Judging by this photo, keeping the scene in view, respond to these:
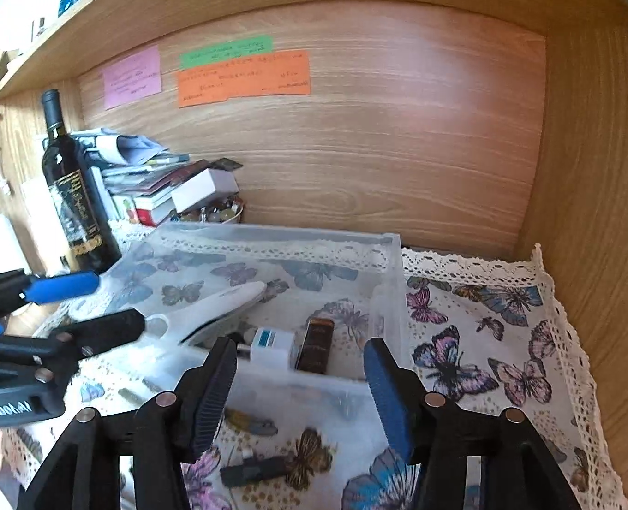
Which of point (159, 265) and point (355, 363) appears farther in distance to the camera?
point (159, 265)

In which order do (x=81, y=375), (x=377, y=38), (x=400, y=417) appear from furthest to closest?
(x=377, y=38) → (x=81, y=375) → (x=400, y=417)

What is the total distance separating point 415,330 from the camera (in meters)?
0.247

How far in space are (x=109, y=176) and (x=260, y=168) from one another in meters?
0.224

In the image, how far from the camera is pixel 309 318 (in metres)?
0.268

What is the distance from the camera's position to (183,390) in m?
0.075

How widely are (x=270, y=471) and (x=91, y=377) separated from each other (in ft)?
0.626

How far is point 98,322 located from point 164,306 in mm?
190

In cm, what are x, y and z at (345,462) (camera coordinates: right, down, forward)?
(2.3, 13.6, 15.1)

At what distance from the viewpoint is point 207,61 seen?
31.9cm

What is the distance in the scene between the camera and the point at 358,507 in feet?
0.401

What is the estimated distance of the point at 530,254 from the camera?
303 mm

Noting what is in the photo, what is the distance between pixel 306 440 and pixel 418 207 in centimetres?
32.0

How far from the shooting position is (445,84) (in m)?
0.278

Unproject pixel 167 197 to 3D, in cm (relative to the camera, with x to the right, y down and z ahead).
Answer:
(-20.6, -8.5, 36.0)

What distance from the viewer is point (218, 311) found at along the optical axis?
0.242m

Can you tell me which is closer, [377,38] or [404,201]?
[377,38]

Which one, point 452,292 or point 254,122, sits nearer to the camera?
point 452,292

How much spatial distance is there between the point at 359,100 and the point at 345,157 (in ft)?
0.265

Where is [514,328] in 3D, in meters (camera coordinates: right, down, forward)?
(0.216, 0.073, 0.242)

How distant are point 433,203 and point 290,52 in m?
0.276

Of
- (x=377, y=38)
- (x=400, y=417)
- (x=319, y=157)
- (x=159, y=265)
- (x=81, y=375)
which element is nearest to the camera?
(x=400, y=417)

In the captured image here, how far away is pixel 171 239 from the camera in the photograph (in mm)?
350
